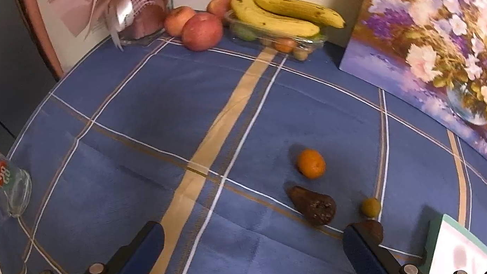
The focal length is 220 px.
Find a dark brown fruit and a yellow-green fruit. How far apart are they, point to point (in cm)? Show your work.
Dark brown fruit: at (317, 207), depth ~ 21.1 cm
Yellow-green fruit: at (371, 207), depth ~ 21.9 cm
Gap in the image plane ~ 7.3 cm
Depth gap = 21.9 - 21.1 = 0.8 cm
Total distance = sqrt(gap in the image plane**2 + depth gap**2) = sqrt(7.3**2 + 0.8**2) = 7.3 cm
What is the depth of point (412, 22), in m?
0.23
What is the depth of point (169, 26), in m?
0.34
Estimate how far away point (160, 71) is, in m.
0.32
